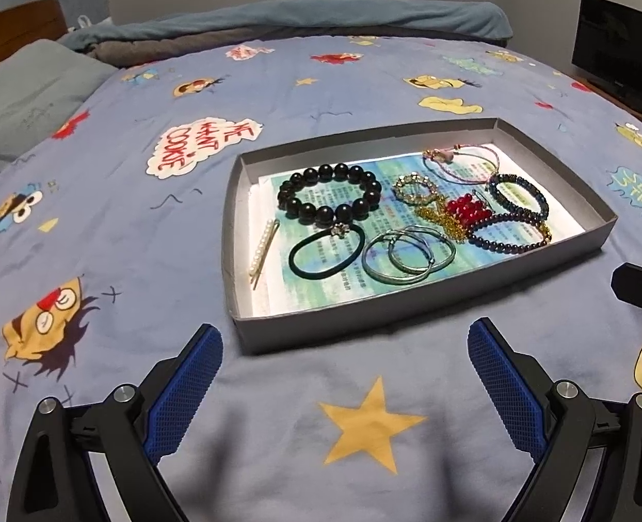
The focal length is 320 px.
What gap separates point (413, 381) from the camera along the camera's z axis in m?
0.156

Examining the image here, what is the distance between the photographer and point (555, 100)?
458 mm

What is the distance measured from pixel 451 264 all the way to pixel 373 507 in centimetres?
16.3

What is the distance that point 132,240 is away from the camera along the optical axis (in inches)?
9.90

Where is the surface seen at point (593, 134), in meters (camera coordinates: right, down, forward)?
(0.457, -0.206, 0.355)

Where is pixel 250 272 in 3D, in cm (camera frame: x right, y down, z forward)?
(-4.9, 0.9, 21.9)

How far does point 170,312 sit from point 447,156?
28.7cm

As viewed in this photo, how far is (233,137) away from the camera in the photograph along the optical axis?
36.9 cm

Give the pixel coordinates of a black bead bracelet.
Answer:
[330, 200]

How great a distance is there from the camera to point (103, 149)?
0.383 metres

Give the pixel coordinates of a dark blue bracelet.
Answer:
(519, 199)

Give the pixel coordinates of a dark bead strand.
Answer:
[509, 239]

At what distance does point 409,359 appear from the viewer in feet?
0.539

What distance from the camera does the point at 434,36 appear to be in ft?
2.976

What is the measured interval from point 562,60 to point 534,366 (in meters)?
2.077

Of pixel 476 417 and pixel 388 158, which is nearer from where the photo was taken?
pixel 476 417

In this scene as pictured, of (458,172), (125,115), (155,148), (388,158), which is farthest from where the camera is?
(125,115)

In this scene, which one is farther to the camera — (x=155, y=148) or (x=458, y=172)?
(x=155, y=148)

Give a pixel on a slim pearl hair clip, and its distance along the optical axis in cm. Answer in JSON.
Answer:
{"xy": [264, 248], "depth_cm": 23.5}

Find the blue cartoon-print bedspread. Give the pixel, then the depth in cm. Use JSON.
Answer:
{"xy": [89, 217], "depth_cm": 27.6}

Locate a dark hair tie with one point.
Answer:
(328, 253)

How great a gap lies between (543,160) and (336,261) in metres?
0.234

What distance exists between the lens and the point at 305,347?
0.572ft
